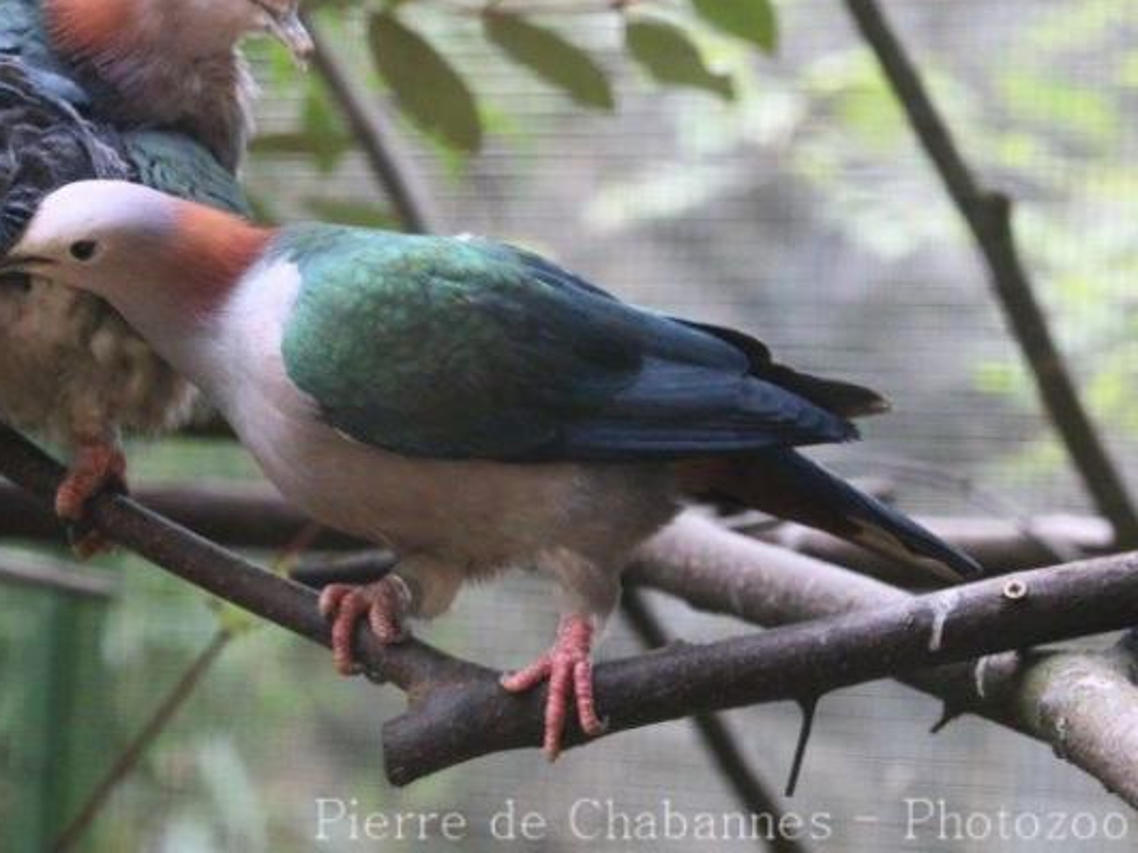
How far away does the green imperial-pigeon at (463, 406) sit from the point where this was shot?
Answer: 118.9 cm
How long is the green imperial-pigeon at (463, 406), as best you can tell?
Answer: 40.0 cm
